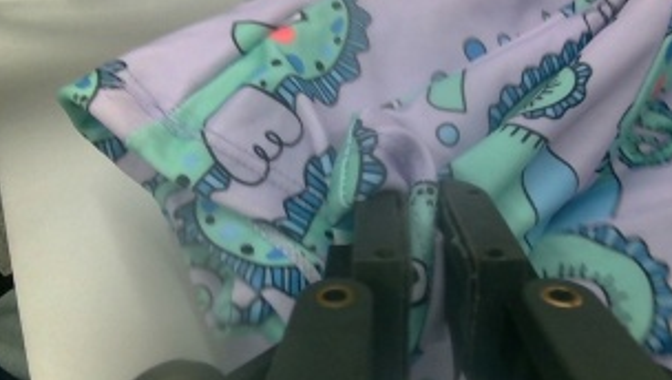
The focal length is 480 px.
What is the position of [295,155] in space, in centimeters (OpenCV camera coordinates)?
(-0.8, -0.7, 10.2)

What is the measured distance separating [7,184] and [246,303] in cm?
14.3

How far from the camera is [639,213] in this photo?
0.106 metres

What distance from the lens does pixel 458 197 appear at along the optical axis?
90 millimetres

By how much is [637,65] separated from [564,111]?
0.032 metres

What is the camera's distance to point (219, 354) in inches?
4.85

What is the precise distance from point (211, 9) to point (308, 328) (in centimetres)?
21.2

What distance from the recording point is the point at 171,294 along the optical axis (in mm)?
146

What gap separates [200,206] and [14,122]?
0.512ft

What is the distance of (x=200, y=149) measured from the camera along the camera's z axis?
99 mm

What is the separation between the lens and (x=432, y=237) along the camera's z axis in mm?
90

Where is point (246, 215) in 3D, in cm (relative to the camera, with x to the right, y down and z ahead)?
(-1.7, 0.5, 9.6)

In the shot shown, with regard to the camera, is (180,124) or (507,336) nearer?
(507,336)

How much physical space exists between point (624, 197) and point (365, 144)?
66 mm

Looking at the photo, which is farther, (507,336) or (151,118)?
(151,118)

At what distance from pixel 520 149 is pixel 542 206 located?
1.4cm

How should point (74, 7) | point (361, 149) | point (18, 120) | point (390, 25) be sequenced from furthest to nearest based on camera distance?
point (74, 7) → point (18, 120) → point (390, 25) → point (361, 149)

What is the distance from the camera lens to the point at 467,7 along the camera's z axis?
0.127m

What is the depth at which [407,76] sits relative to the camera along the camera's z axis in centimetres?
11.7

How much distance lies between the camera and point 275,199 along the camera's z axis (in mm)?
98

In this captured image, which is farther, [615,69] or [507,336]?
[615,69]

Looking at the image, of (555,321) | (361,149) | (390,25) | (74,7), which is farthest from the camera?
(74,7)

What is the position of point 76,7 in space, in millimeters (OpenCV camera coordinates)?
(-134, -94, 258)
